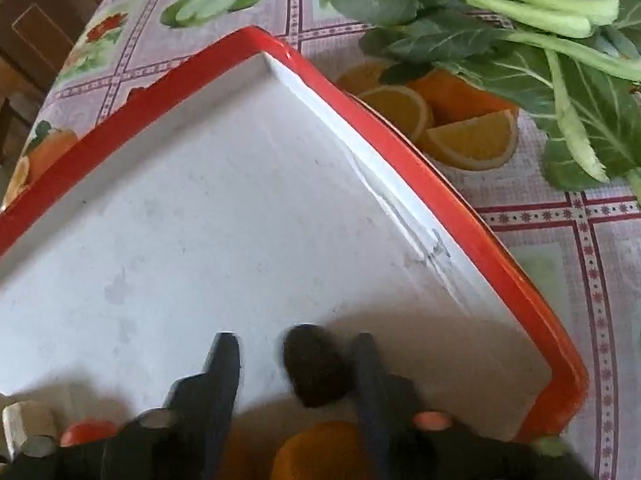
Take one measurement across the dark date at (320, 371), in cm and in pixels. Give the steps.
Actual span: about 2.7 cm
Edges: (301, 324), (333, 403)
Apparent span = sqrt((333 - 301)^2 + (403 - 324)^2) = 85 px
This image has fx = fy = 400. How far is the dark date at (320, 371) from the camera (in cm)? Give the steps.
Depth = focal length * actual span / apparent span = 400 * 2.7 / 85 = 12.7 cm
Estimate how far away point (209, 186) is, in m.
0.171
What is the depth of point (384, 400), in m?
0.088
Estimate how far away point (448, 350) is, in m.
0.121
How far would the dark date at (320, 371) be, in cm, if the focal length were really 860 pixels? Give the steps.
Depth = focal length * actual span / apparent span = 860 * 2.7 / 85 = 27.3 cm
